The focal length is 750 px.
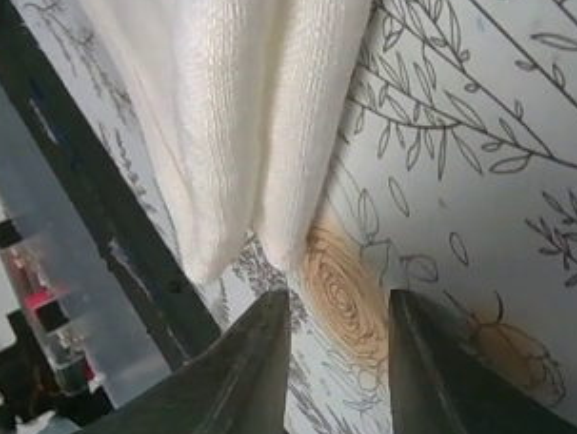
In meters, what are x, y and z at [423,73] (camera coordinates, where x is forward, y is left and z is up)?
(0.113, -0.021, 0.022)

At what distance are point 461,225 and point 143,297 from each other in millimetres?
273

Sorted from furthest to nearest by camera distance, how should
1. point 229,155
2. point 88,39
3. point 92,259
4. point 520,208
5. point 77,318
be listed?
point 77,318 → point 92,259 → point 88,39 → point 229,155 → point 520,208

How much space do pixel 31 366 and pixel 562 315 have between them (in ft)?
3.280

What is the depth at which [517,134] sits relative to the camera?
101mm

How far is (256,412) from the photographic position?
97 mm

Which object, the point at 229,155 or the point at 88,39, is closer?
the point at 229,155

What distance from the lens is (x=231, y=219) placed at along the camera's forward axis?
157mm

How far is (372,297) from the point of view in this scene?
0.530 ft

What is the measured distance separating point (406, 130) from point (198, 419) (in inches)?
2.42

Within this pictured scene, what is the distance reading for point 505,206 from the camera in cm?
11.0

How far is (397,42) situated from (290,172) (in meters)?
0.038

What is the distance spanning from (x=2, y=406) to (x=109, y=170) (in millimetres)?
797

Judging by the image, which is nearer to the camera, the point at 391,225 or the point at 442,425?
the point at 442,425

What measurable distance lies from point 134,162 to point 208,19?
17.5 cm

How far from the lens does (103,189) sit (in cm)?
34.7

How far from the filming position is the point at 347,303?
0.573 feet

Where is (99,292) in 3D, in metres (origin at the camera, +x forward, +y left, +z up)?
(0.502, 0.123, -0.049)

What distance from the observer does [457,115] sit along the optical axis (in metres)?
0.110

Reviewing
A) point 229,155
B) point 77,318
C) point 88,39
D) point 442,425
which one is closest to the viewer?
point 442,425

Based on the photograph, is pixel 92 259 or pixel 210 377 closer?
pixel 210 377

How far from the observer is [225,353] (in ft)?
0.354

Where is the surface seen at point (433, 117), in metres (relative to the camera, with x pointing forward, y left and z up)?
(0.116, -0.023, 0.016)
